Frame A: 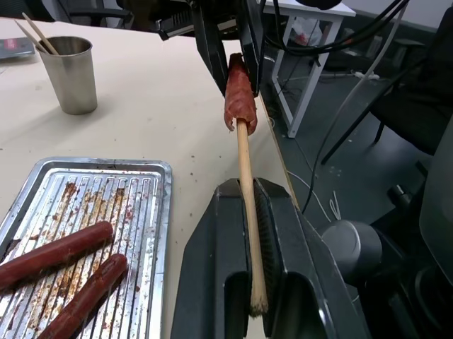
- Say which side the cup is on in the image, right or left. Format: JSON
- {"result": "left"}
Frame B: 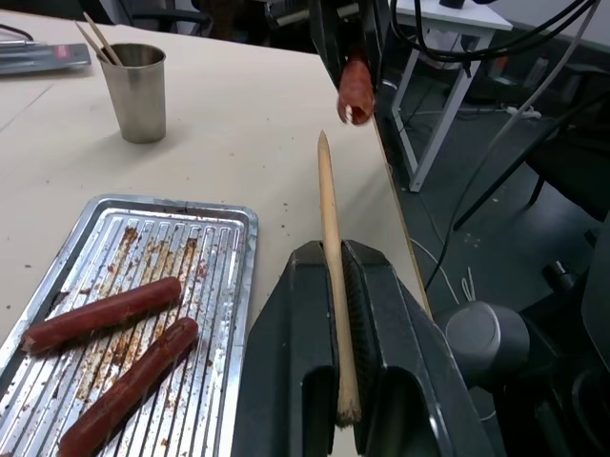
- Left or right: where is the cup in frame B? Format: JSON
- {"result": "left"}
